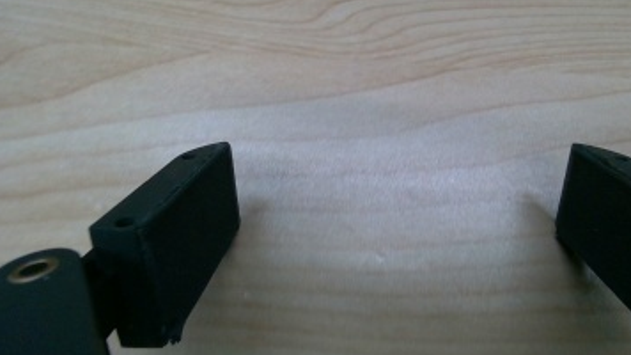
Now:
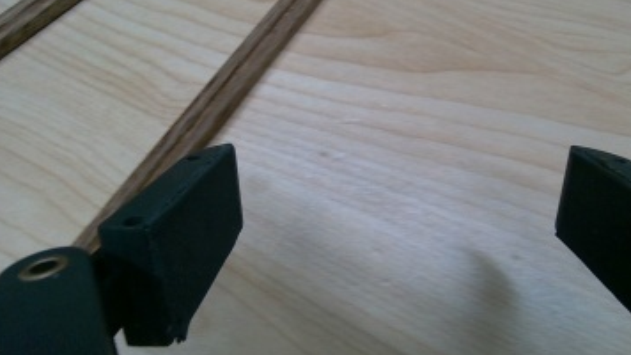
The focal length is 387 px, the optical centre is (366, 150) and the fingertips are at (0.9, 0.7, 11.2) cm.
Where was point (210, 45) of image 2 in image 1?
out of view
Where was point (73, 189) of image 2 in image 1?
out of view
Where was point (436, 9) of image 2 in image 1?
[86, 3]
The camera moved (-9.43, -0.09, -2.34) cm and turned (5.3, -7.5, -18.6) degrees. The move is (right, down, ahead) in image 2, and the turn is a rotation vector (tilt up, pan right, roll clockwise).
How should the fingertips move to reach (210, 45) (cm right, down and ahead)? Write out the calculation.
Match in image 1: out of view, so can't triangulate
Depth ≈ 15.8 cm
Right of the camera = (x − centre x) × depth / focal length = (210 − 366) × 15.8 / 387 = -6.4 cm
Down from the camera = (y − centre y) × depth / focal length = (45 − 150) × 15.8 / 387 = -4.3 cm
Offset = (right, down, depth) − fingertips = (-6.4, -4.3, 15.8) − (0.9, 0.7, 11.2) = (-7.3, -5.0, 4.6) cm
Between the fingers? no
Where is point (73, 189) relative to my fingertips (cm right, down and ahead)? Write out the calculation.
Match in image 1: out of view, so can't triangulate
Depth ≈ 12.2 cm
Right of the camera = (x − centre x) × depth / focal length = (73 − 366) × 12.2 / 387 = -9.2 cm
Down from the camera = (y − centre y) × depth / focal length = (189 − 150) × 12.2 / 387 = 1.2 cm
Offset = (right, down, depth) − fingertips = (-9.2, 1.2, 12.2) − (0.9, 0.7, 11.2) = (-10.1, 0.5, 1.0) cm
Between the fingers? no
